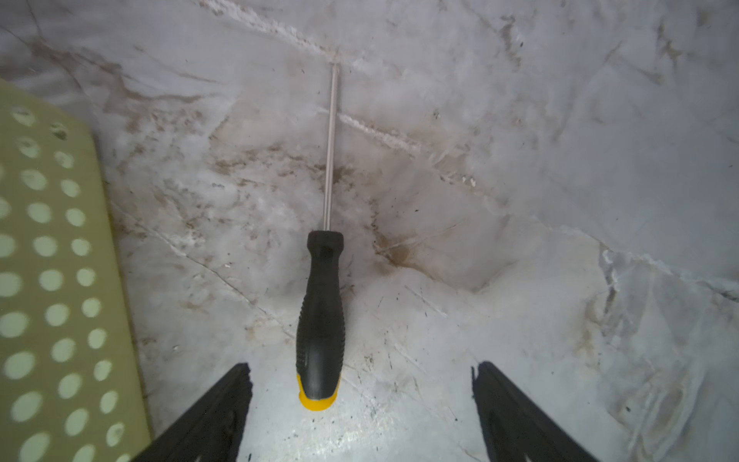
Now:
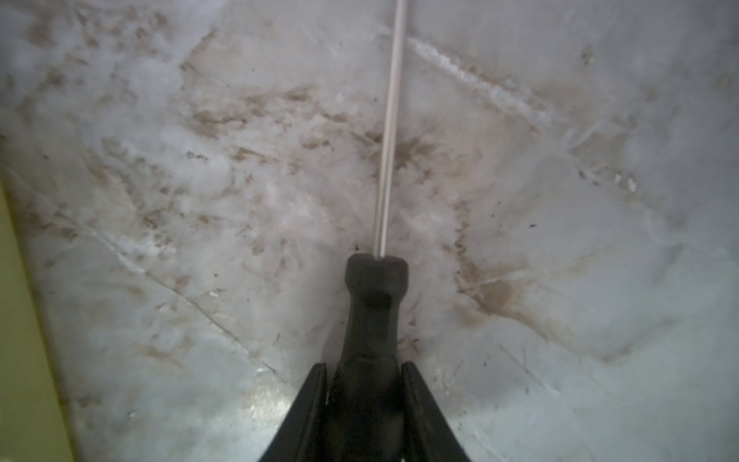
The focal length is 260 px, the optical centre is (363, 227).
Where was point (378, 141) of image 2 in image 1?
[322, 169]
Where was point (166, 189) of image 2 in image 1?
[200, 205]
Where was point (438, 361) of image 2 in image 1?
[367, 298]
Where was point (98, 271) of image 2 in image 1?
[158, 257]
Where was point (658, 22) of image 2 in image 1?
[473, 94]
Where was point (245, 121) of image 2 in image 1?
[245, 164]
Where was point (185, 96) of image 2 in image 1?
[211, 153]
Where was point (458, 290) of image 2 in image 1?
[376, 252]
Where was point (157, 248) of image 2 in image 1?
[194, 240]
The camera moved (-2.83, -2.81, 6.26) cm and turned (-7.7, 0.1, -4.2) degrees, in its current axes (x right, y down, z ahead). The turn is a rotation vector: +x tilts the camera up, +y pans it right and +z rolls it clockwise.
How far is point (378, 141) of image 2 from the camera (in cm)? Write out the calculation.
Match in image 1: (322, 169)
Lens distortion: small
With the camera's turn undone = (322, 169) rotated by (7.7, -0.1, 4.2) degrees = (326, 128)
Parallax in x = 326 - 378 = -52 px
Pixels from centre = 326 - 363 = -37 px
Depth = (focal length * move right - pixels from centre * move ahead) / parallax = (260 * (-2.83) - (-37) * 6.26) / (-52) = (-735.8 - (-231.62)) / (-52) = -504.18 / (-52) = 9.7 cm
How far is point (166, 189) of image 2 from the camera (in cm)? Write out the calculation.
Match in image 1: (200, 205)
Lens distortion: small
With the camera's turn undone = (200, 205) rotated by (7.7, -0.1, 4.2) degrees = (199, 157)
Parallax in x = 199 - 166 = 33 px
Pixels from centre = 199 - 363 = -164 px
Depth = (focal length * move right - pixels from centre * move ahead) / parallax = (260 * (-2.83) - (-164) * 6.26) / 33 = (-735.8 - (-1026.64)) / 33 = 290.84 / 33 = 8.8 cm
